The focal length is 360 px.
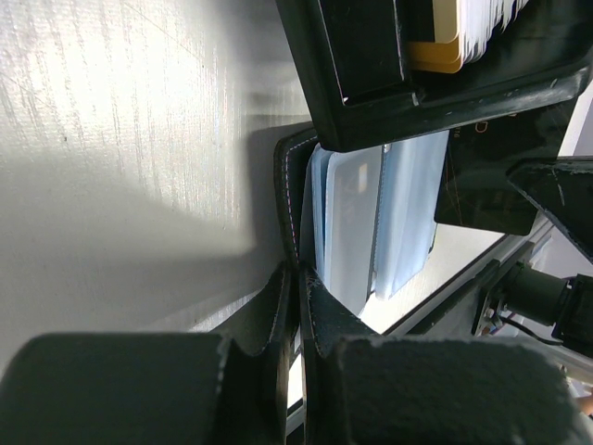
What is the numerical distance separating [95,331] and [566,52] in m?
0.146

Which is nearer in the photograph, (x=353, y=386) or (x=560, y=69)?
(x=353, y=386)

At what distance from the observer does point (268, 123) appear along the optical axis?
123 mm

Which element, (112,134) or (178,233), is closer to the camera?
(112,134)

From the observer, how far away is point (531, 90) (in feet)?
0.308

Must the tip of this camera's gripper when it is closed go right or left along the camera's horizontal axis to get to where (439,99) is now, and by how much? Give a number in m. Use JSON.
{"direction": "right", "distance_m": 0.033}

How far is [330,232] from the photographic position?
142mm

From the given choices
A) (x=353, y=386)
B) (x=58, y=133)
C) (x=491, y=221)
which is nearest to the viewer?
(x=353, y=386)

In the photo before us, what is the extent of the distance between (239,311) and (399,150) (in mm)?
106

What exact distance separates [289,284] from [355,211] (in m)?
0.047

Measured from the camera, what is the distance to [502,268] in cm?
44.2

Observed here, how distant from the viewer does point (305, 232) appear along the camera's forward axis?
0.450 ft

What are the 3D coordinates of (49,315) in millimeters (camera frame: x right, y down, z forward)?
(-69, 25, 95)

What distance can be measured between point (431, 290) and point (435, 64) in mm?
237

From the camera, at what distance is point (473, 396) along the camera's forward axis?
0.115 feet

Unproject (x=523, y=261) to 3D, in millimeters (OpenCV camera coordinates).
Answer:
(265, 54, 483)

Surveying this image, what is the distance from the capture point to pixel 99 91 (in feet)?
0.280

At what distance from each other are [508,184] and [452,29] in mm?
136

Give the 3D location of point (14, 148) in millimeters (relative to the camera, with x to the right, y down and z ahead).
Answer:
(-64, -15, 78)

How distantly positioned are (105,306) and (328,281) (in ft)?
0.262

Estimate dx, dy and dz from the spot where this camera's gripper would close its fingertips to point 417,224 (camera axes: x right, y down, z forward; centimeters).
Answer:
(5.7, -1.5, 5.3)

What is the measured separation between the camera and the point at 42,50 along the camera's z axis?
76 mm

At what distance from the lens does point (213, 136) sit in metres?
0.110

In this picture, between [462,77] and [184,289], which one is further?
[184,289]

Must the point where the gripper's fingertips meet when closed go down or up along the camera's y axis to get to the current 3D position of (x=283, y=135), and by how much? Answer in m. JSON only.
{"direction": "up", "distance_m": 0.046}

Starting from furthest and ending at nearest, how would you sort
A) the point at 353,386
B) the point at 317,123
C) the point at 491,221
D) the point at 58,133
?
the point at 491,221 > the point at 317,123 > the point at 58,133 > the point at 353,386

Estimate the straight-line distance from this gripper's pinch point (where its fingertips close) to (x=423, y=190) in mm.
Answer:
81
